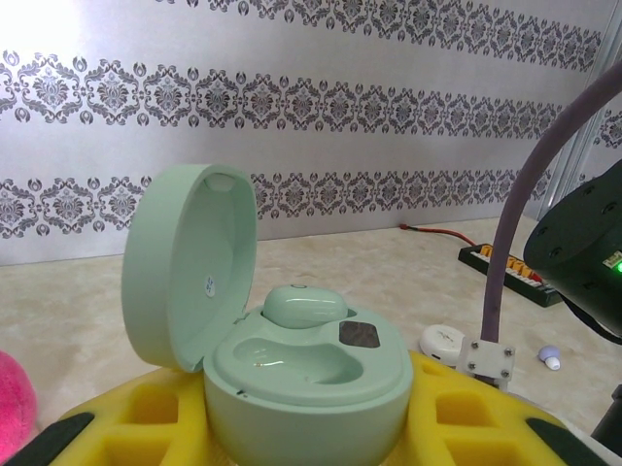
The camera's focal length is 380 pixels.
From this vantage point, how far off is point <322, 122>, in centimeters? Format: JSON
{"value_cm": 55.9}
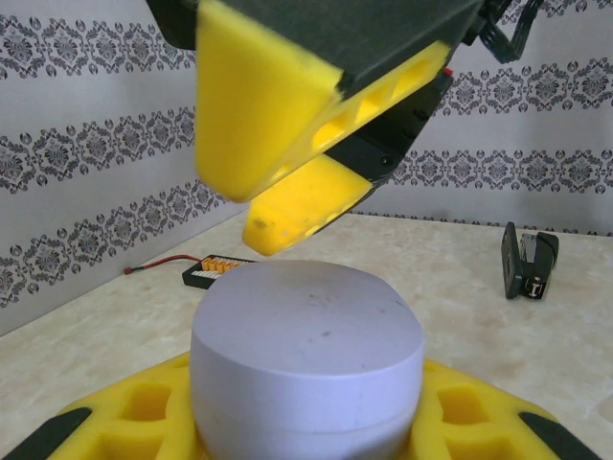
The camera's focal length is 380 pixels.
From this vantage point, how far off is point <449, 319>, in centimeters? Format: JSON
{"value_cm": 40.6}
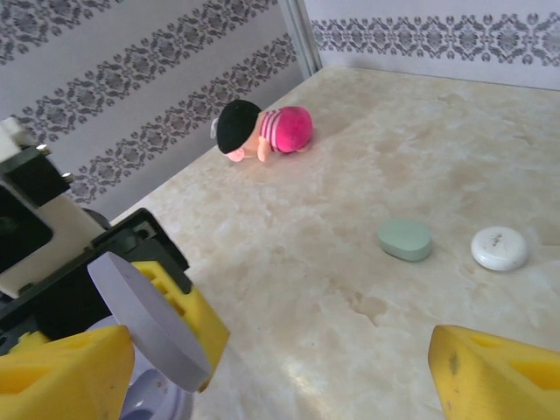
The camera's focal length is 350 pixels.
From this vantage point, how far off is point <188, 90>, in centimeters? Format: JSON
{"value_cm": 73.0}
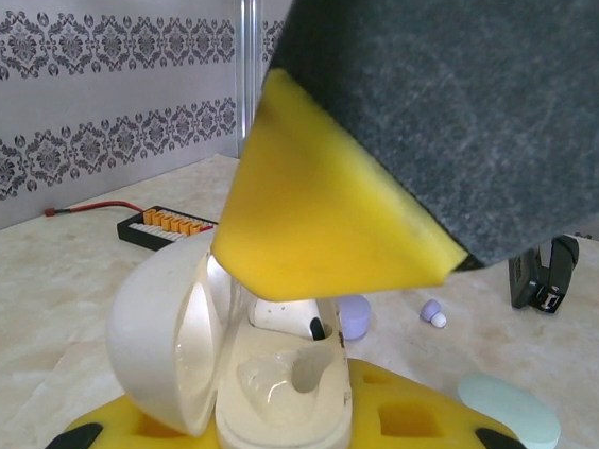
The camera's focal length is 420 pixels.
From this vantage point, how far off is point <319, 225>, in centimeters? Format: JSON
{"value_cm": 5.3}
